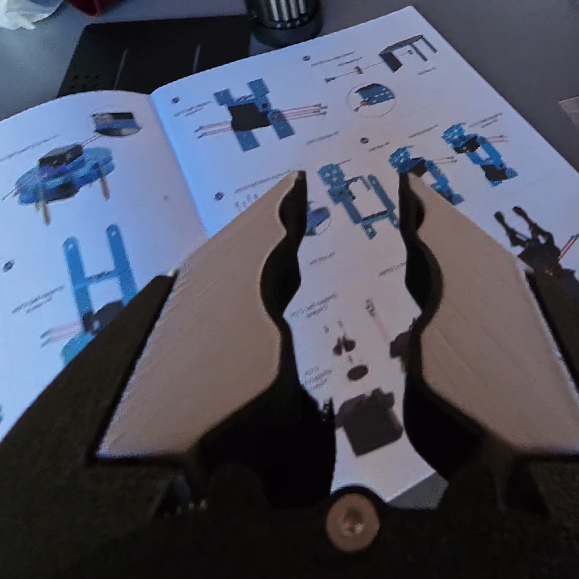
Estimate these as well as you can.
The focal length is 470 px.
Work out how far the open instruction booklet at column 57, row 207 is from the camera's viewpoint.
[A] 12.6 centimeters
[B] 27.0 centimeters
[B]
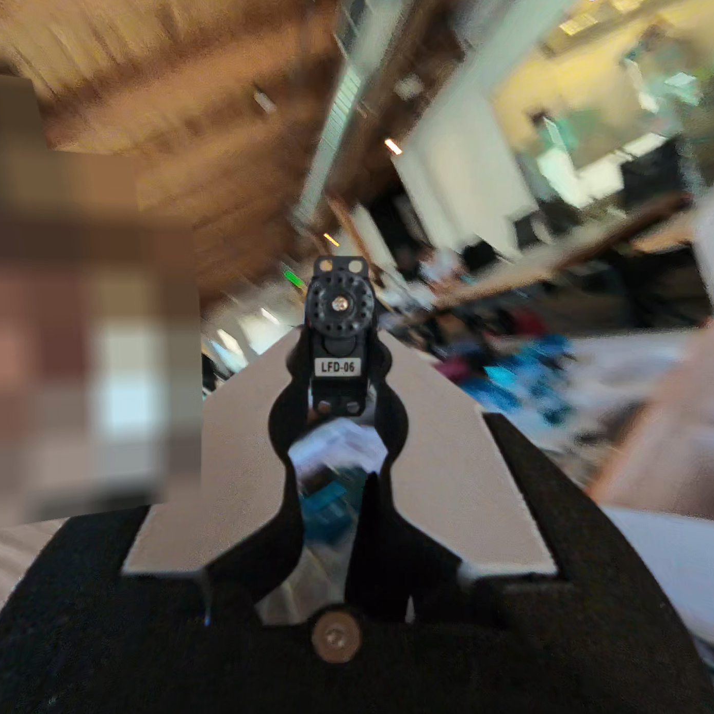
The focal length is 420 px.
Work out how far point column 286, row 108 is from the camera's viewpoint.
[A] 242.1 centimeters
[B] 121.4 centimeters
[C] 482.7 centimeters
[C]
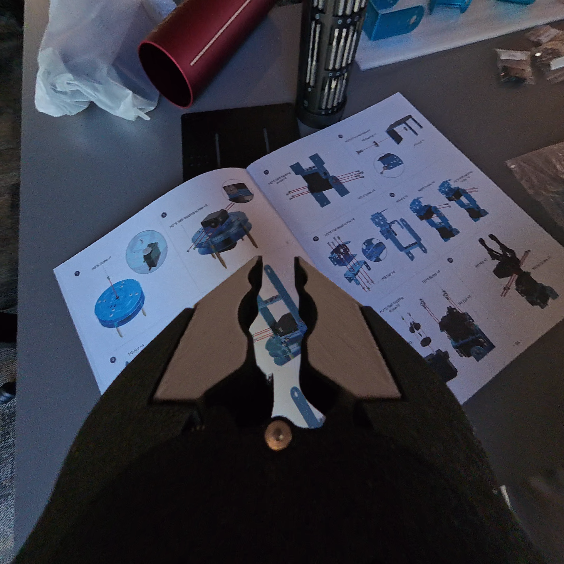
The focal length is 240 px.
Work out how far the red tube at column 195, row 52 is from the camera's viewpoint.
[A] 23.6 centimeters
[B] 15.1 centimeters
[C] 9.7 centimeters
[A]
